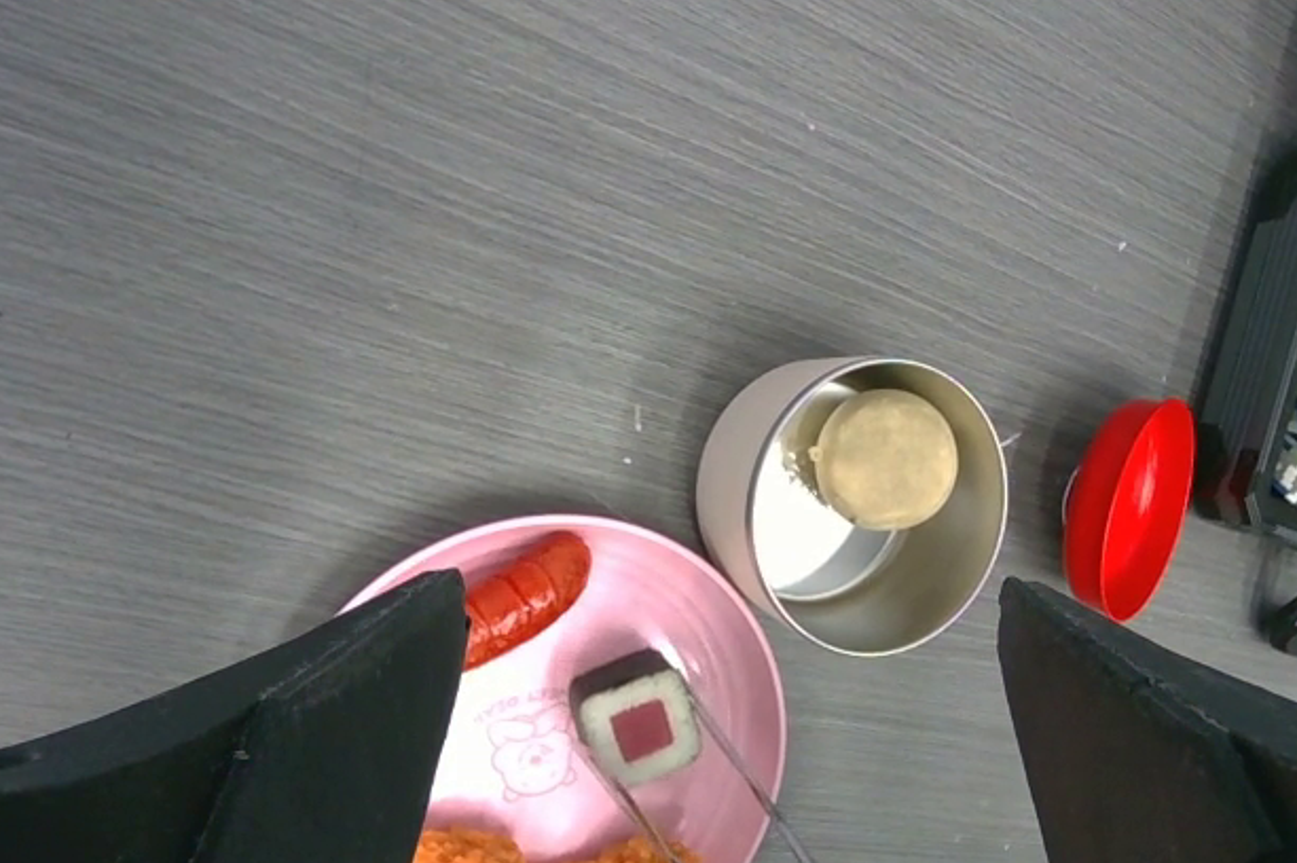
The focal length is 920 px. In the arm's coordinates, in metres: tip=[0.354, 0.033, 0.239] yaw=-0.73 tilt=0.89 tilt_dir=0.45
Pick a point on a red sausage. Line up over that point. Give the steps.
Red sausage: at (525, 593)
Spot straight below the gripper: (492, 489)
Error right in the picture ≈ 0.007 m
Error up in the picture ≈ -0.036 m
Picture right, in the arm's axes = (cos(yaw), sin(yaw)) = (cos(-0.73), sin(-0.73)) = (0.745, -0.667)
Picture up, in the arm's axes = (-sin(yaw), cos(yaw)) = (0.667, 0.745)
Move = error right * picture right + error up * picture up = 0.007 * (0.745, -0.667) + (-0.036) * (0.667, 0.745) = (-0.019, -0.031) m
New position = tip + move = (0.354, 0.033) + (-0.019, -0.031) = (0.335, 0.002) m
Length of the move = sqrt((-0.019)^2 + (-0.031)^2) = 0.036 m
Already lined up (within 0.02 m)? 0.036 >= 0.02, so no
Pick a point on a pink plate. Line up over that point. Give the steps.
Pink plate: at (728, 656)
Spot straight below the gripper: (492, 489)
Error right in the picture ≈ 0.092 m
Error up in the picture ≈ -0.072 m
Picture right, in the arm's axes = (cos(yaw), sin(yaw)) = (cos(-0.73), sin(-0.73)) = (0.745, -0.667)
Picture up, in the arm's axes = (-sin(yaw), cos(yaw)) = (0.667, 0.745)
Move = error right * picture right + error up * picture up = 0.092 * (0.745, -0.667) + (-0.072) * (0.667, 0.745) = (0.021, -0.115) m
New position = tip + move = (0.354, 0.033) + (0.021, -0.115) = (0.375, -0.082) m
Length of the move = sqrt(0.021^2 + (-0.115)^2) = 0.117 m
Already lined up (within 0.02 m)? 0.117 >= 0.02, so no
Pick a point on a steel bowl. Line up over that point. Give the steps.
Steel bowl: at (737, 498)
Spot straight below the gripper: (492, 489)
Error right in the picture ≈ 0.078 m
Error up in the picture ≈ -0.002 m
Picture right, in the arm's axes = (cos(yaw), sin(yaw)) = (cos(-0.73), sin(-0.73)) = (0.745, -0.667)
Picture up, in the arm's axes = (-sin(yaw), cos(yaw)) = (0.667, 0.745)
Move = error right * picture right + error up * picture up = 0.078 * (0.745, -0.667) + (-0.002) * (0.667, 0.745) = (0.057, -0.054) m
New position = tip + move = (0.354, 0.033) + (0.057, -0.054) = (0.411, -0.021) m
Length of the move = sqrt(0.057^2 + (-0.054)^2) = 0.079 m
Already lined up (within 0.02 m)? 0.079 >= 0.02, so no
